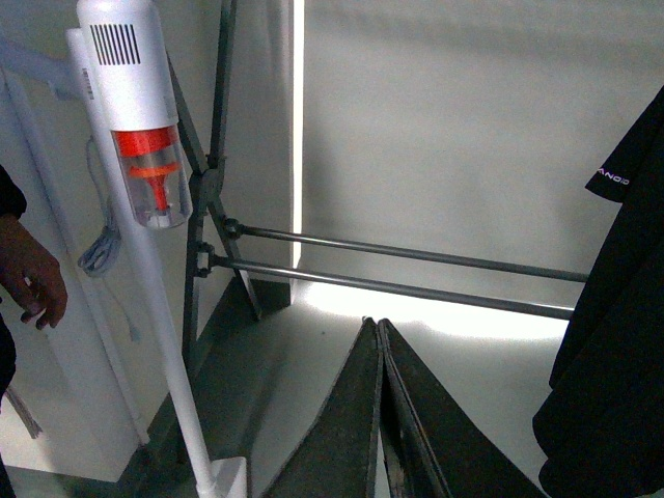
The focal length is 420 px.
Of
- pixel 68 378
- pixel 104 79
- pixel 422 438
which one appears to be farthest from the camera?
pixel 68 378

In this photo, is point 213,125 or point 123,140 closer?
point 123,140

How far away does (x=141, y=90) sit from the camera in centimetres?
57.2

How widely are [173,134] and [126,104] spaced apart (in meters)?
0.081

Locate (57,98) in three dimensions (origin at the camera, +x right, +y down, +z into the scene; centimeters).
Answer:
(-40.1, -23.0, 60.0)

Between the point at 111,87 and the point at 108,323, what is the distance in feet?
1.805

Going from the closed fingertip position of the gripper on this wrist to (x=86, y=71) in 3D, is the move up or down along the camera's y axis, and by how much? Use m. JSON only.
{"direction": "up", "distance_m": 0.272}

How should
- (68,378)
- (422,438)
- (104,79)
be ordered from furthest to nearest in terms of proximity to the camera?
(68,378), (104,79), (422,438)

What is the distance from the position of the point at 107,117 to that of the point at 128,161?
65mm

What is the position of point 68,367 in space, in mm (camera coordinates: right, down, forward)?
(-524, 225, 819)

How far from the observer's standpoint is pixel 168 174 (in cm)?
65.3

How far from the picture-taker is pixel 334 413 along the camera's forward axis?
0.224ft

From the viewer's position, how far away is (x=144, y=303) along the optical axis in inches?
30.64

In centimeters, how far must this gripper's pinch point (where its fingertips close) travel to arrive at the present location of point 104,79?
61.0

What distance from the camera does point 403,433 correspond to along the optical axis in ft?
0.244

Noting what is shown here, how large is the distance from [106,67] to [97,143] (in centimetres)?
12.1

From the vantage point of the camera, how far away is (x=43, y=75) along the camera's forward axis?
57.4cm

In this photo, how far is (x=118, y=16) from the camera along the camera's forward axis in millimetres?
527

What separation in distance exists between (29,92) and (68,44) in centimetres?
11.7

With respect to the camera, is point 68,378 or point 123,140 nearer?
point 123,140

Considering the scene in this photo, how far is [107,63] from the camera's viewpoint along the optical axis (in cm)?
54.6

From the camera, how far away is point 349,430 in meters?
0.065

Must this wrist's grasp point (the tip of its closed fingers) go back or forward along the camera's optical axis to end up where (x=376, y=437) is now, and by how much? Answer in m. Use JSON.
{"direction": "back", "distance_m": 0.037}

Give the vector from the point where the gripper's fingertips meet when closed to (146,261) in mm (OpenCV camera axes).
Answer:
(-335, -6, 623)

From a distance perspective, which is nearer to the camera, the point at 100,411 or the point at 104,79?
the point at 104,79

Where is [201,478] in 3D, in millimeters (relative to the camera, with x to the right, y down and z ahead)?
(-340, 586, 1077)

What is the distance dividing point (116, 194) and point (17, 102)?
0.589ft
